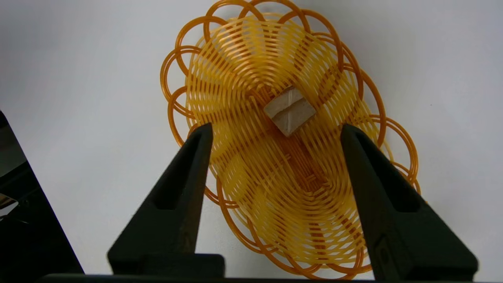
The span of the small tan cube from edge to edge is 0.027 m.
